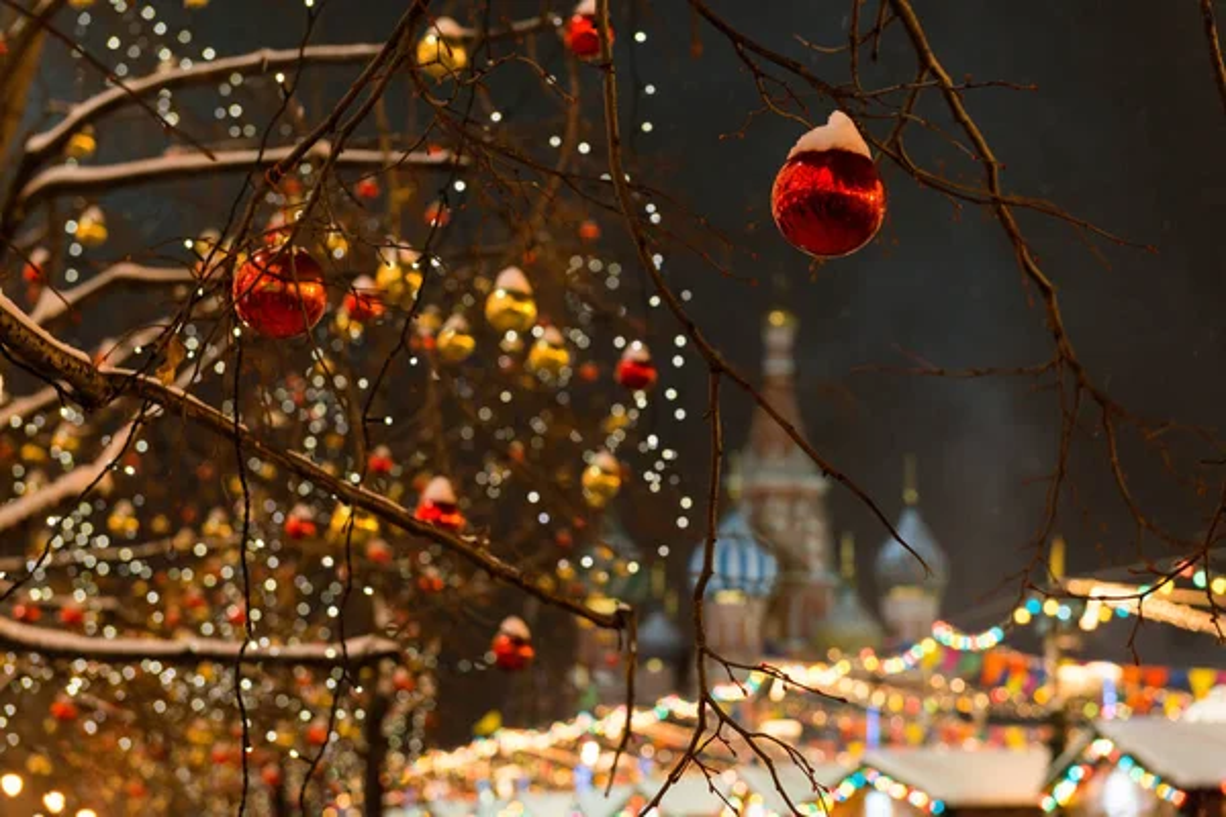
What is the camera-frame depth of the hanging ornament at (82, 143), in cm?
688.9
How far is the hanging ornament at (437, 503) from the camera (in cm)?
572.3
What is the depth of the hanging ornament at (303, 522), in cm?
712.9
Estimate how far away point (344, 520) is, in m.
5.98
